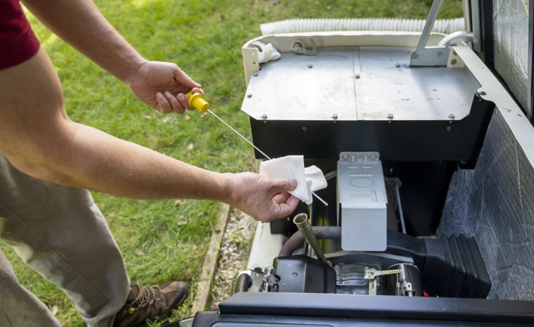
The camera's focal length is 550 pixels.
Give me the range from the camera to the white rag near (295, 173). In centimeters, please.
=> 100 cm
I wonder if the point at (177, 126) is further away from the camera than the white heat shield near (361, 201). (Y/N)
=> Y
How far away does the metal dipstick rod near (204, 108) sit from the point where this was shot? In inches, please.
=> 42 in
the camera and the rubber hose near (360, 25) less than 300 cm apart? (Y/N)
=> Y
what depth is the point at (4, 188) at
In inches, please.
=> 41 in
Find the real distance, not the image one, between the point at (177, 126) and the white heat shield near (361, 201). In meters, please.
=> 1.16 m
